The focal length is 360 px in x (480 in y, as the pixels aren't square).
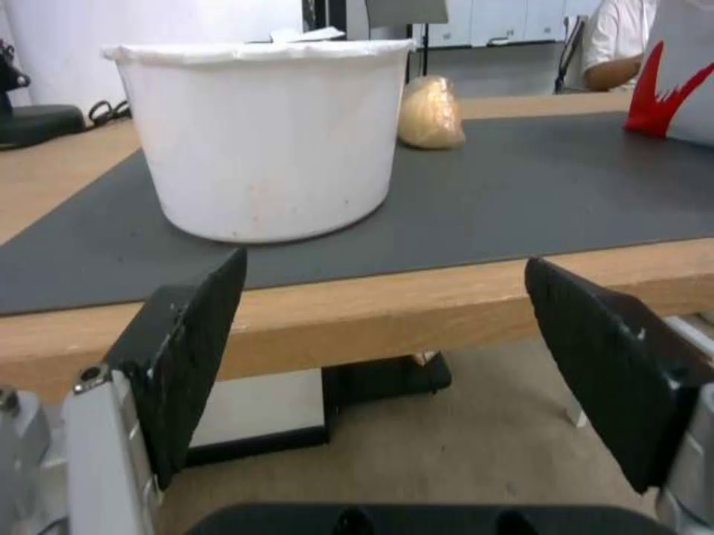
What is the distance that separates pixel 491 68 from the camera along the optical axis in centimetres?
297.9

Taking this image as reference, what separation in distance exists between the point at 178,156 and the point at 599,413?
0.233m

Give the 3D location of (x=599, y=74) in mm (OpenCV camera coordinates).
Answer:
(1246, -744, 1821)

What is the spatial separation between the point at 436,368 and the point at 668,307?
1.097 m

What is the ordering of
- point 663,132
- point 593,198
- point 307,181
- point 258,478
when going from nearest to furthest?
point 307,181 < point 593,198 < point 663,132 < point 258,478

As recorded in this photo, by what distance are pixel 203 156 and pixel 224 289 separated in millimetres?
132

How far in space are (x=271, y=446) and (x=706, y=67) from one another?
1137 mm

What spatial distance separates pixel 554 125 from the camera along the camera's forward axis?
54.4cm

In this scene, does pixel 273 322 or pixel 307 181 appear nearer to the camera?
pixel 273 322

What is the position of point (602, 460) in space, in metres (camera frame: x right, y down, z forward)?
(0.753, 0.440, 1.086)

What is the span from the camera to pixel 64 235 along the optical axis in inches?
10.70

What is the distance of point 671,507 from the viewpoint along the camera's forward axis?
72mm

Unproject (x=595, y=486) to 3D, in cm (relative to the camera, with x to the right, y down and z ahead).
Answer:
(69.1, 47.3, 102.6)

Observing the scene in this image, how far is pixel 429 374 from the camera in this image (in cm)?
127.8

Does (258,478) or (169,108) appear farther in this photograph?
(258,478)

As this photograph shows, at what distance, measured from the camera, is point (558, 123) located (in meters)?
0.564

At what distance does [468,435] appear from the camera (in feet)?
3.796

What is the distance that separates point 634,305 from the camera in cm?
8.8

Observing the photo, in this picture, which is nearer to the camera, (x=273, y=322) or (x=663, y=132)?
(x=273, y=322)

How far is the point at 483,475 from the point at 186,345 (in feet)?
3.745

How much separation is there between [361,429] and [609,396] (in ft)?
3.826

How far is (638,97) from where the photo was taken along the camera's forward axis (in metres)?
0.497

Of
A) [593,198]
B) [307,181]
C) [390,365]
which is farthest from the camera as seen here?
[390,365]
